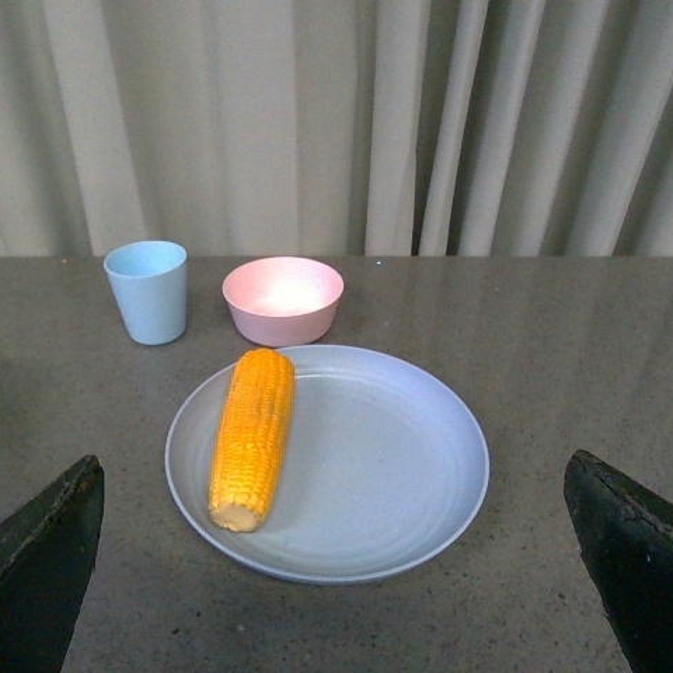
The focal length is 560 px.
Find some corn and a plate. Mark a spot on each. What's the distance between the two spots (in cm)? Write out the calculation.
Corn: pixel (251, 436), depth ≈ 37.5 cm
Plate: pixel (384, 464), depth ≈ 40.8 cm
Offset in the image plane ≈ 9.9 cm
Depth offset = 40.8 - 37.5 = 3.3 cm
Distance = √(offset in the image plane² + depth offset²) = √(9.9² + 3.3²) = 10.4 cm
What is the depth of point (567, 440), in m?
0.435
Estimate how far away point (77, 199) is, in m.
0.710
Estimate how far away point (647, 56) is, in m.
0.576
